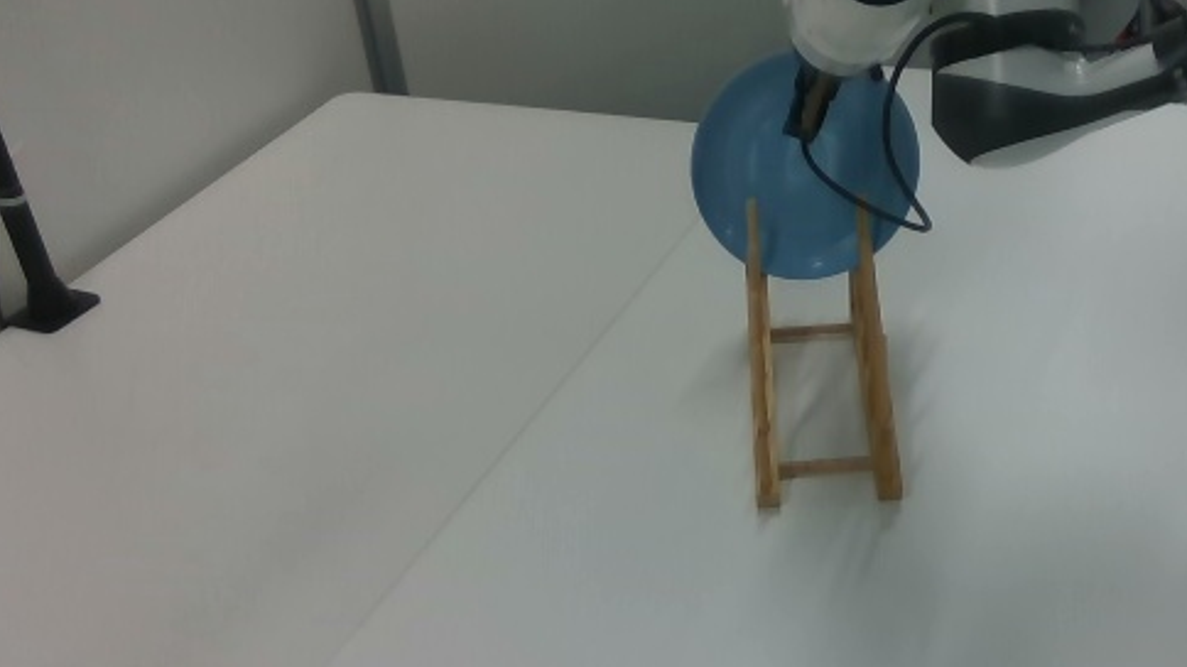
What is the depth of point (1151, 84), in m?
0.917
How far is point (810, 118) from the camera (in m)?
1.153
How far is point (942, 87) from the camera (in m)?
0.974
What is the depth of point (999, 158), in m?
0.973
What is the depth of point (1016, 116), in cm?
94.1
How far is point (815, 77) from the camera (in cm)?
114.1
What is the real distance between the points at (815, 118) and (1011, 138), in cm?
23.7
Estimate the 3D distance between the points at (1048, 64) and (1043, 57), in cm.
0.6
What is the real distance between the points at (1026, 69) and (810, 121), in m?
0.252
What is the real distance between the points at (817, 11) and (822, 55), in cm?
8.4
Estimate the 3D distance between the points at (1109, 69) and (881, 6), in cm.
14.8
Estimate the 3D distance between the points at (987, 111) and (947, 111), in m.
0.030
